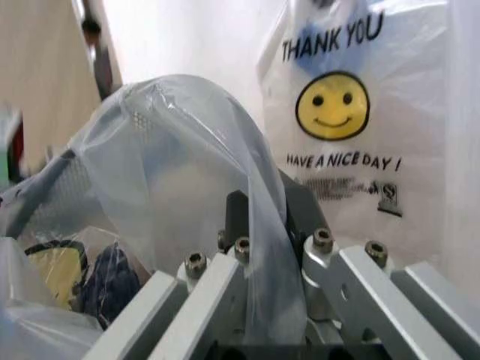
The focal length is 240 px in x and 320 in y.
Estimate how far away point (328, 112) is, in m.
0.41
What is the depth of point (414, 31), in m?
0.29
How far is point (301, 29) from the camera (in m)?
0.40
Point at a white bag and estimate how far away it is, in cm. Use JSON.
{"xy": [352, 70], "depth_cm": 36.5}
